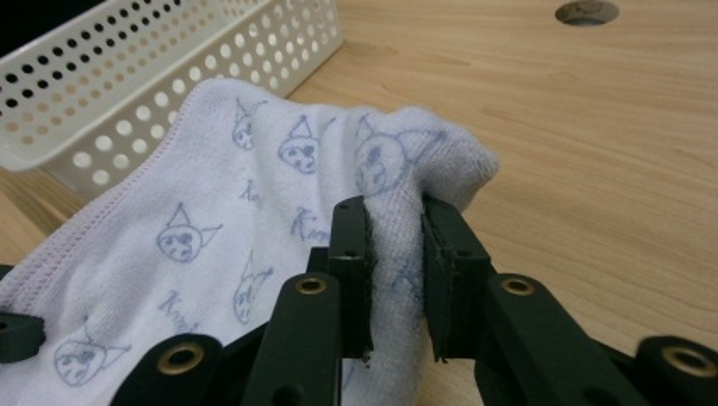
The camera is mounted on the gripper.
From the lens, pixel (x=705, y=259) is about 17.1cm away.
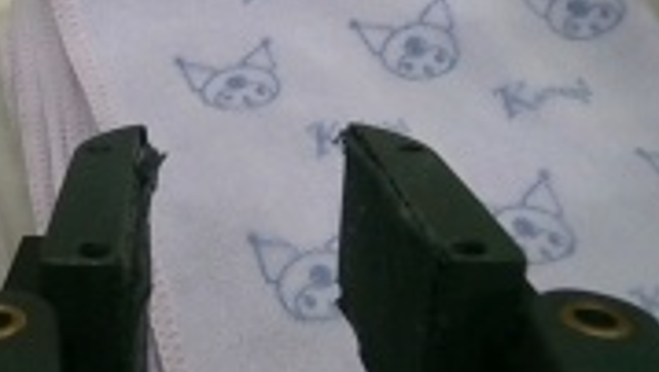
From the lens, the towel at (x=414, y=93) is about 21.9cm away.
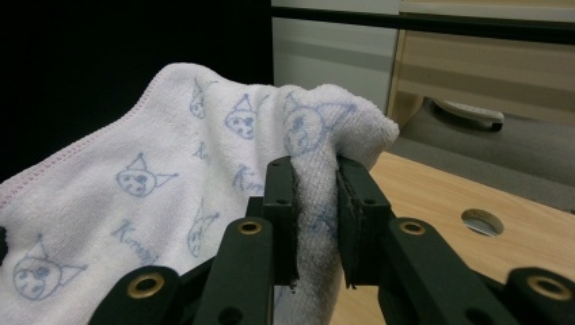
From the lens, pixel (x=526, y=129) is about 162.4cm away.
